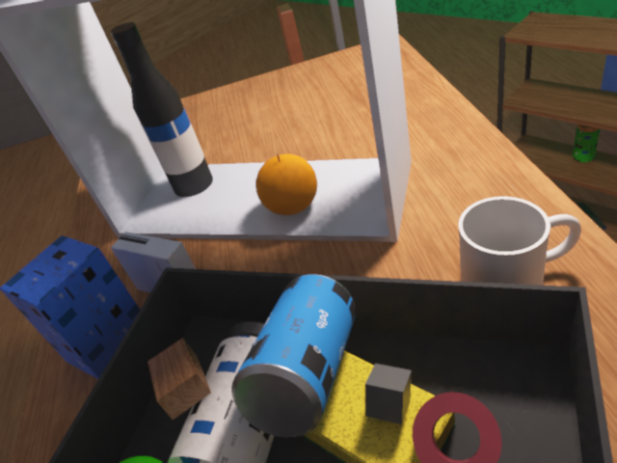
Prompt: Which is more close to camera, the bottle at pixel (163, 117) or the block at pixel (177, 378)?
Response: The block

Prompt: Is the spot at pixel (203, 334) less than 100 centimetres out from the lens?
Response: Yes

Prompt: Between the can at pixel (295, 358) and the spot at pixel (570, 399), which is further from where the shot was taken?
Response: The spot at pixel (570, 399)

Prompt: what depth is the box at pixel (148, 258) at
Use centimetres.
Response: 55.1 centimetres

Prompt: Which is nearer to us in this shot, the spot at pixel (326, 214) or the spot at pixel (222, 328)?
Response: The spot at pixel (222, 328)

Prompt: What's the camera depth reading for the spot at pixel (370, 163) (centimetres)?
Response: 69.4 centimetres

